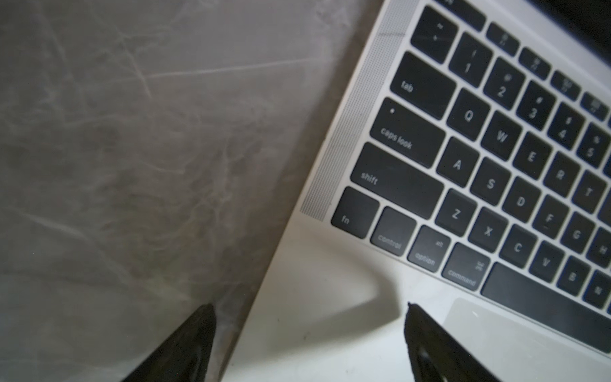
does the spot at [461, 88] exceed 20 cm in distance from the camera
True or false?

False.

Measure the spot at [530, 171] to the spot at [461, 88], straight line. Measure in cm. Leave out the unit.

5.0

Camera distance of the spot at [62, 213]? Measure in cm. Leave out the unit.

8.7

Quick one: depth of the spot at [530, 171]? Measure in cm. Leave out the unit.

10.2

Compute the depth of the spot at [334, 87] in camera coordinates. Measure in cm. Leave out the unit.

9.4

